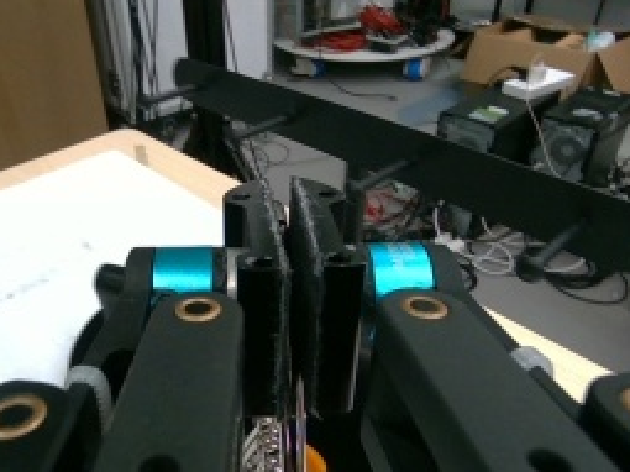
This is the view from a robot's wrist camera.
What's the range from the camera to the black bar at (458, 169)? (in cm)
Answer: 22 cm
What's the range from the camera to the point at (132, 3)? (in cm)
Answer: 119 cm
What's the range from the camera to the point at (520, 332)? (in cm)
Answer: 44 cm
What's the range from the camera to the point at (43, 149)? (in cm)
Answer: 182 cm
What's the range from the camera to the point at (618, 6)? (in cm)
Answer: 276 cm
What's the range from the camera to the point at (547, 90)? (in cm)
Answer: 165 cm
